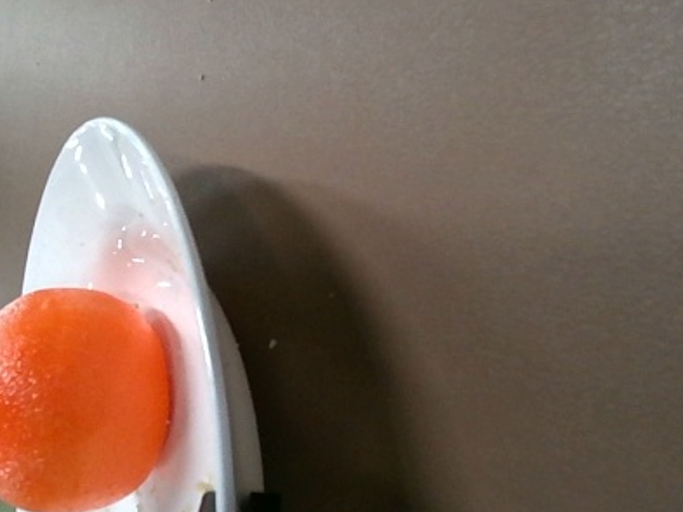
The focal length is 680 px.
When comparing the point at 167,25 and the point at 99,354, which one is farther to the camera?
the point at 167,25

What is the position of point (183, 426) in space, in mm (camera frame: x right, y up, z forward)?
(-49, -53, 202)

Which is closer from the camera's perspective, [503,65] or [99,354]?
[503,65]

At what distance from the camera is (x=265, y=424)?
190 millimetres

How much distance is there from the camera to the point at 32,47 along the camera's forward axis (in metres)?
0.399

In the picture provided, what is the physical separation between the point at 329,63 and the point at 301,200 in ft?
0.115

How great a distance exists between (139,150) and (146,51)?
0.350ft

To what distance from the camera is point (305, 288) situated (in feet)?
0.577

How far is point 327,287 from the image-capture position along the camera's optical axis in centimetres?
16.9

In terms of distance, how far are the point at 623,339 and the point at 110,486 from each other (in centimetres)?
14.7

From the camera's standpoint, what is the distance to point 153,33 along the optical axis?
0.838ft

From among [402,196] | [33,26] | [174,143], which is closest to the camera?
[402,196]

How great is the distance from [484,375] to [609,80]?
57mm

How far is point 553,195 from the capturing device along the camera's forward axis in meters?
0.120

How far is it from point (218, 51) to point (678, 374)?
166 mm

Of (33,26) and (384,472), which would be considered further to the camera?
(33,26)

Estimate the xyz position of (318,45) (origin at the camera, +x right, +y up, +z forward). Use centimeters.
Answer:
(-0.6, 5.3, 17.4)

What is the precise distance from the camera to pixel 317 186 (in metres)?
0.173

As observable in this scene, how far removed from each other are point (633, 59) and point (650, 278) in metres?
0.034

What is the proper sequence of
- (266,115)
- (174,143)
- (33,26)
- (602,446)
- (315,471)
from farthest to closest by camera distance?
1. (33,26)
2. (174,143)
3. (266,115)
4. (315,471)
5. (602,446)

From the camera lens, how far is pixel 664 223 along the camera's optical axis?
4.16 inches

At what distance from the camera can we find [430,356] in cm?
14.2

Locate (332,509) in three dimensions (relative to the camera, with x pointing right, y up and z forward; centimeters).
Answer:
(-0.2, -6.3, 16.5)
